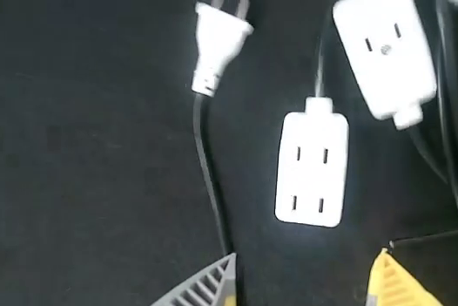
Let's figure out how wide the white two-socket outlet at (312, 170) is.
0.030 m
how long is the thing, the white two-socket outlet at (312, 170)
0.056 m
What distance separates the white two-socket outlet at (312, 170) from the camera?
0.177 m
